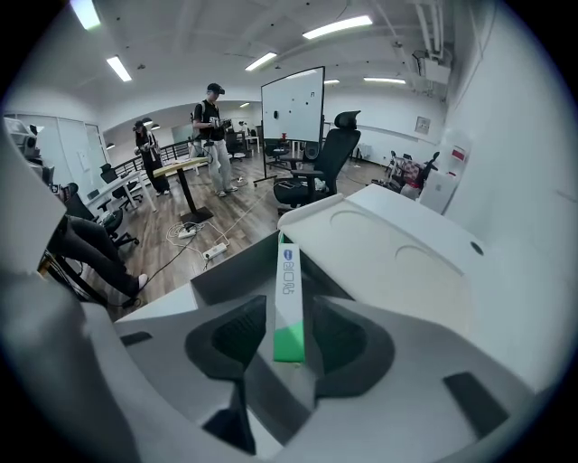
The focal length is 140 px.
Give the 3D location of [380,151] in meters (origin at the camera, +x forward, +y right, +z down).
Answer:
(4.172, 3.463, -2.901)

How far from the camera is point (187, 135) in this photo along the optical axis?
3.508 metres

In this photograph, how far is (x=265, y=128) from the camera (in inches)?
76.81

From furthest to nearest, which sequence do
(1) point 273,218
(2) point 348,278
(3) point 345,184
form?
(3) point 345,184 → (1) point 273,218 → (2) point 348,278

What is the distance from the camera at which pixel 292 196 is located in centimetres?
109.2

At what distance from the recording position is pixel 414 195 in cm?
156.8

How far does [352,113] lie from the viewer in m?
0.861

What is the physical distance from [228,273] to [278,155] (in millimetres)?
3783

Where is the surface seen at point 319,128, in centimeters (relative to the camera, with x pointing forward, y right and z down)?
(133.5, 34.5, -113.5)

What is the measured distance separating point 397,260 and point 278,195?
3.598ft

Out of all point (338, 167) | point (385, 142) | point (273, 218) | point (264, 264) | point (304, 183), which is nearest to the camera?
point (264, 264)

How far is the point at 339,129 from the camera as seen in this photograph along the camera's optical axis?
3.453 feet

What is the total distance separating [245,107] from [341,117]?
217.81 inches

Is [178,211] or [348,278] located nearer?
[348,278]

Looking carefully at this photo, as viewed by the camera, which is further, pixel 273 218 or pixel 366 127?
pixel 366 127

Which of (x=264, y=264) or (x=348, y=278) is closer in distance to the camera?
(x=348, y=278)

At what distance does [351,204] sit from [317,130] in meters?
1.591

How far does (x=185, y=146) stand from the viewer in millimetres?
3551

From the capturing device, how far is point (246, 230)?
1.461m

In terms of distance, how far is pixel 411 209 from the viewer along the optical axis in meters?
0.387

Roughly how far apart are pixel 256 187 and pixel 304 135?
4.141 feet

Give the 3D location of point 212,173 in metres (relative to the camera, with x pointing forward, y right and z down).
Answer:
(1.833, -1.163, -0.838)

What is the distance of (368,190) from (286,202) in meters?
0.717
